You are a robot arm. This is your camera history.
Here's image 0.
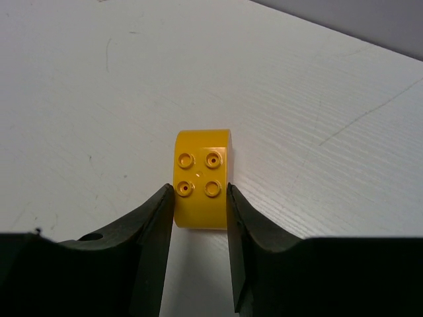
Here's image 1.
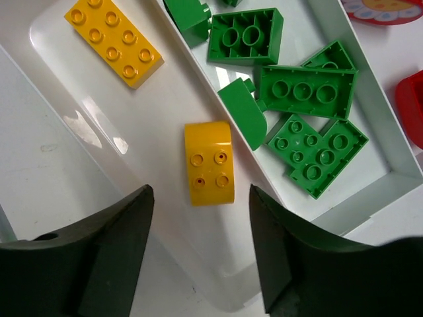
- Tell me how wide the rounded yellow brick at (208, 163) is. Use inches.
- around 1.3in
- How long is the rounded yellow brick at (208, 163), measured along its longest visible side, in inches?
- around 2.3in
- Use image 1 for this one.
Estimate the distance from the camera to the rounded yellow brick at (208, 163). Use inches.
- around 7.1in
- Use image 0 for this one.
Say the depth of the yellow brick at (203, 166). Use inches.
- around 5.8in
